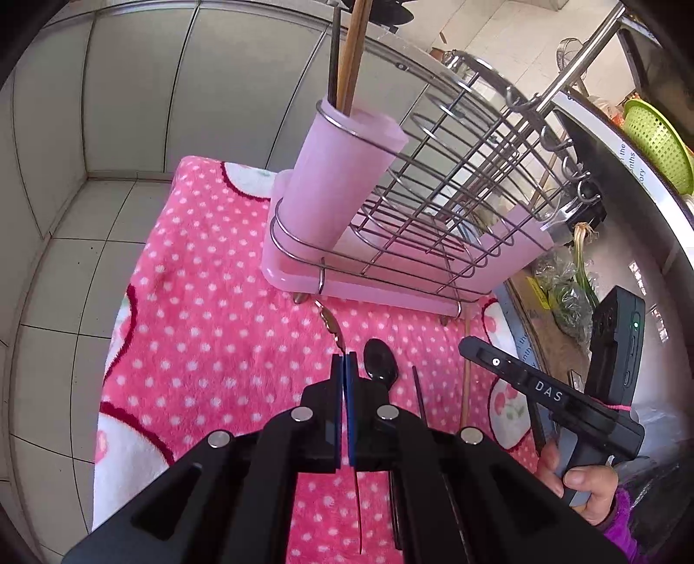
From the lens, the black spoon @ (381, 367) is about 24.3 centimeters away.
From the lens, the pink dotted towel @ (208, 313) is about 19.9 centimeters away.
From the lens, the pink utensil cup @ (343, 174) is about 15.5 centimeters away.
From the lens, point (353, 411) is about 8.5 centimeters away.
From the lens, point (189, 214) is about 22.7 centimeters away.
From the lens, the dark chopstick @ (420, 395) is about 24.9 centimeters away.
